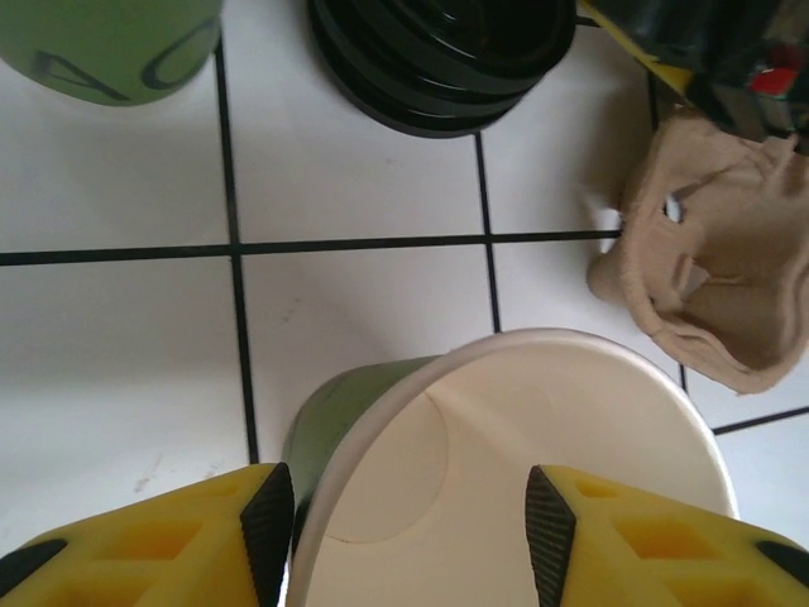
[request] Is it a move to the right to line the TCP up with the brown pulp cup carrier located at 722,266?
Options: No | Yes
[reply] Yes
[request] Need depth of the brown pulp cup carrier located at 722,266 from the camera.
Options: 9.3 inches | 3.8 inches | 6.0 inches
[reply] 9.3 inches
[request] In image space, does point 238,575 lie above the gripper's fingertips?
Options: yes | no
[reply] no
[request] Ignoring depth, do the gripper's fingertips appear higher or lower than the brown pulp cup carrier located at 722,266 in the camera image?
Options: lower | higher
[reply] lower
